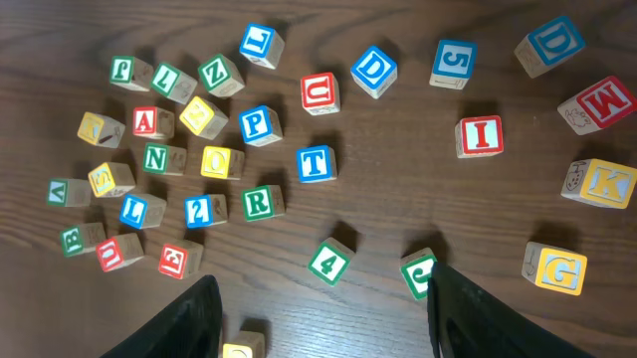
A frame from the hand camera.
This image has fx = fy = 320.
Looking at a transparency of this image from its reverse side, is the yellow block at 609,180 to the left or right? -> Left
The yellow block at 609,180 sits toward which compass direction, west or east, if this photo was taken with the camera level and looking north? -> East
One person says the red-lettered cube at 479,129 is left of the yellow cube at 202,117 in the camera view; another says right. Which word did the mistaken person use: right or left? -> Left
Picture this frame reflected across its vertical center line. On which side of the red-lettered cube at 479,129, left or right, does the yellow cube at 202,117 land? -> Right
